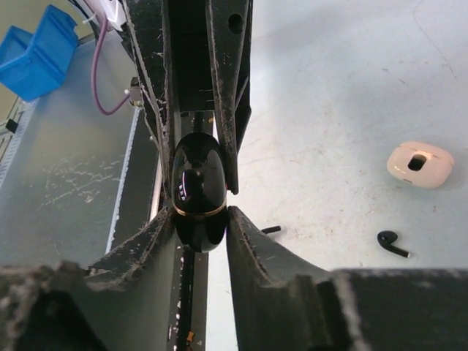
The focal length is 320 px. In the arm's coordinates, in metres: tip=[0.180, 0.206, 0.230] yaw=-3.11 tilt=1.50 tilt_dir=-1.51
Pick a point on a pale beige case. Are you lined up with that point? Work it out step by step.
Pale beige case: at (419, 164)
Where the gripper would land if lowered vertically: (200, 213)
Offset right in the image ≈ 0.152 m
Offset up in the image ≈ 0.116 m
Image right, in the arm's axes = (cos(yaw), sin(yaw)) = (cos(-3.11), sin(-3.11)) = (-1.000, -0.032)
Image up, in the arm's axes = (-sin(yaw), cos(yaw)) = (0.032, -1.000)
Move = offset right × image right + offset up × image up = 0.152 × (-1.000, -0.032) + 0.116 × (0.032, -1.000) = (-0.148, -0.121) m
Target = tip + move = (0.180, 0.206) + (-0.148, -0.121) = (0.032, 0.085) m
Length of the move = √((-0.148)² + (-0.121)²) = 0.191 m
Lined up (within 0.02 m)? 0.191 ≥ 0.02, so no
